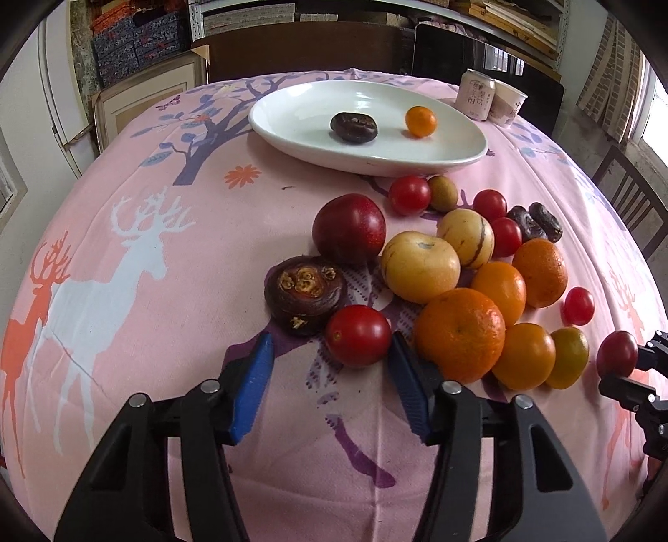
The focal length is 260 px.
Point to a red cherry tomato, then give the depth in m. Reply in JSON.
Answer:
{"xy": [358, 334], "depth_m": 0.103}

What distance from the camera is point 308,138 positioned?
233 mm

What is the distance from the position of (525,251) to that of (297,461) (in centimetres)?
17.6

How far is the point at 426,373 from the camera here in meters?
0.08

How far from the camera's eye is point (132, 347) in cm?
11.5

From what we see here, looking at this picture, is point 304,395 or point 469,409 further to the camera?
point 304,395

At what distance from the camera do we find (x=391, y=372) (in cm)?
10.9

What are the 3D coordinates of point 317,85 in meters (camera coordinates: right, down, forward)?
(-0.017, -0.265, 0.288)

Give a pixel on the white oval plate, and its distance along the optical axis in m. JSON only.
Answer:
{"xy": [292, 112], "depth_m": 0.262}

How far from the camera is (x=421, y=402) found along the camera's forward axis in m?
0.07

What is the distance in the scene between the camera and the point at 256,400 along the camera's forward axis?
0.09 metres

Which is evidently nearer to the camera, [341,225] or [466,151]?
[341,225]

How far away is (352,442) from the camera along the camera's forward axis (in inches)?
3.91

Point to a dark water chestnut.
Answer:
(304,294)

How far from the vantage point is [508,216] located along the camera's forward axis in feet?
0.54

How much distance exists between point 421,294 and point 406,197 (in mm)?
76

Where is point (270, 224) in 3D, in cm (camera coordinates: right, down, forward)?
(-4.1, -3.4, 16.9)

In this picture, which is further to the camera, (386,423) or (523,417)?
(386,423)

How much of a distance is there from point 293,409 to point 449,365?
7.2 cm

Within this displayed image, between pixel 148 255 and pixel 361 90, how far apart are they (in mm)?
343
